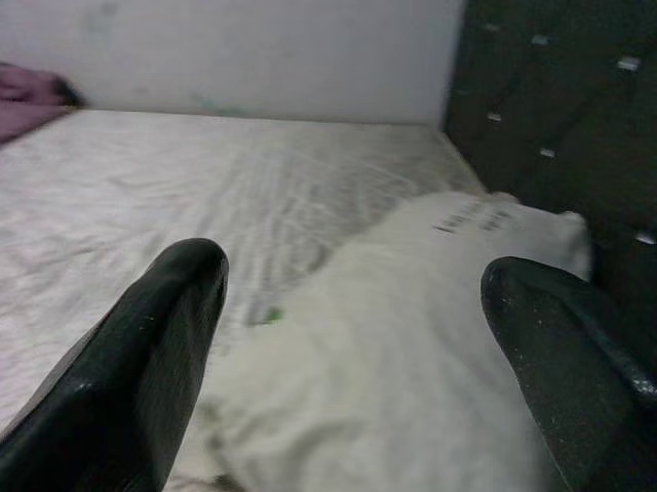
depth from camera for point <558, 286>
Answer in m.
Somewhere near 0.078 m.
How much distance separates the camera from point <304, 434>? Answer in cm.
Depth: 34.4 cm.
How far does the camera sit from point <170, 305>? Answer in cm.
Roughly 7.1 cm.
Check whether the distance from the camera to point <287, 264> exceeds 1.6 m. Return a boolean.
False
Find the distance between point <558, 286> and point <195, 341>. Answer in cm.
Around 7.3 cm.
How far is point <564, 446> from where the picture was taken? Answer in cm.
Looks like 7.3 cm.
